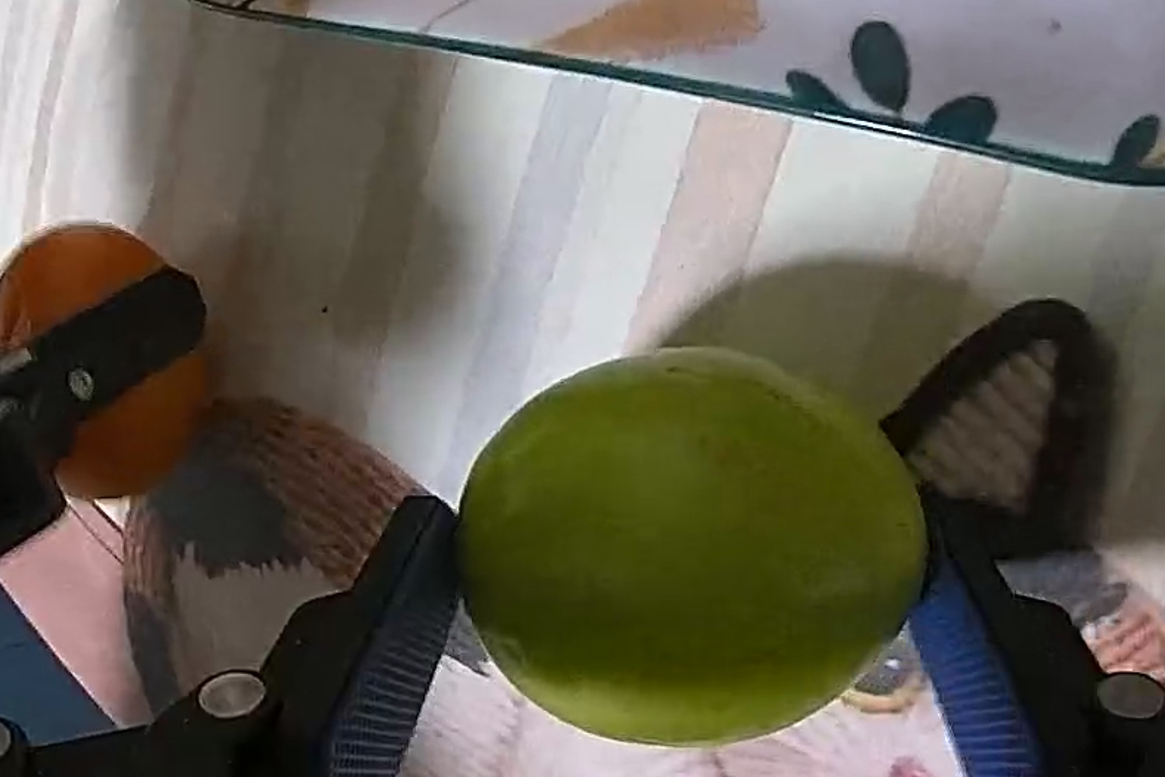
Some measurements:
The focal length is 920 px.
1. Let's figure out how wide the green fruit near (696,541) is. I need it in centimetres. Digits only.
5.3
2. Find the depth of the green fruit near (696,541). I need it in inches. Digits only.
3.5
